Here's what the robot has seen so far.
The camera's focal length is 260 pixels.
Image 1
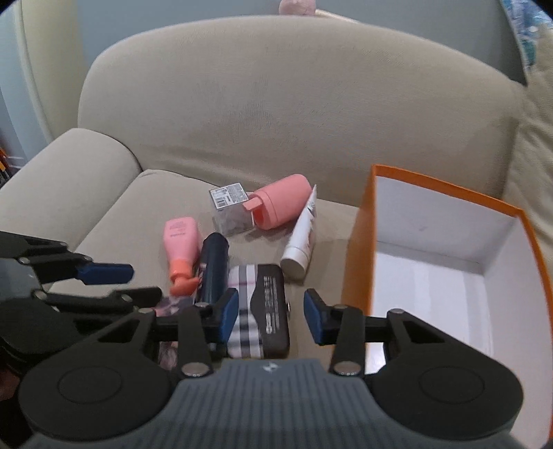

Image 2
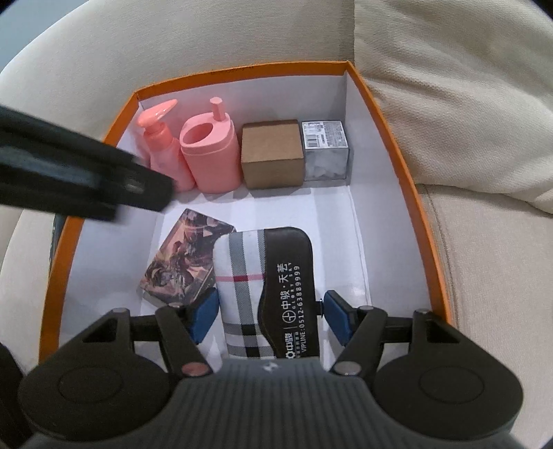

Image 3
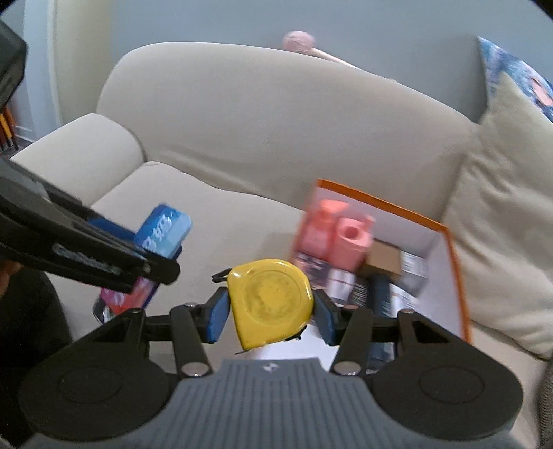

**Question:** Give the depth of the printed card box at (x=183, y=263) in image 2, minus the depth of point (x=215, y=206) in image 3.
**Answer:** -26.1 cm.

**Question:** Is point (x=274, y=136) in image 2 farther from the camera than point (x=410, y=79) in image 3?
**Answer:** No.

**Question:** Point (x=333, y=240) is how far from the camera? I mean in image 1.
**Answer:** 32.0 cm.

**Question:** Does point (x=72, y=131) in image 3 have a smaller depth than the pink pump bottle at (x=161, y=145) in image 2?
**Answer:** No.

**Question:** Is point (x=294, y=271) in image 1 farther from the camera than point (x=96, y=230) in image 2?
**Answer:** Yes.

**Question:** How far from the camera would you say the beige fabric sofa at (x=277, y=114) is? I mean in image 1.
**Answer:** 34.4 cm.

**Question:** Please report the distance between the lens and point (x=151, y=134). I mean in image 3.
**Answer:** 55.1 cm.

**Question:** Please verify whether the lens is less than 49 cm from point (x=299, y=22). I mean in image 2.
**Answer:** Yes.

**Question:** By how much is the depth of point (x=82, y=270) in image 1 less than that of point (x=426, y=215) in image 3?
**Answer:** 27.4 cm.

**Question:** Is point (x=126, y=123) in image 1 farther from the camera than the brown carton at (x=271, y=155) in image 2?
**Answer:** Yes.

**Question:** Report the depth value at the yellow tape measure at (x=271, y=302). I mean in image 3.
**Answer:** 12.5 cm.

